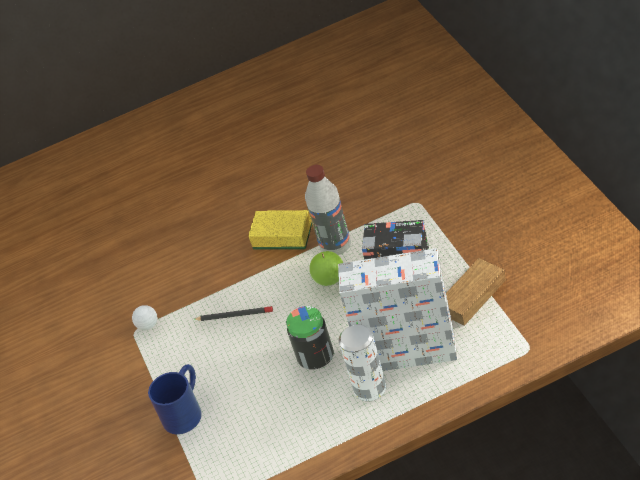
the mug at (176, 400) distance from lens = 6.6 ft
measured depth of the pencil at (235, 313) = 7.3 ft
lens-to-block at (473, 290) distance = 6.9 ft
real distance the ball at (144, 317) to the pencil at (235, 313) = 0.5 ft
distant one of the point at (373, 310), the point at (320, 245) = the point at (320, 245)
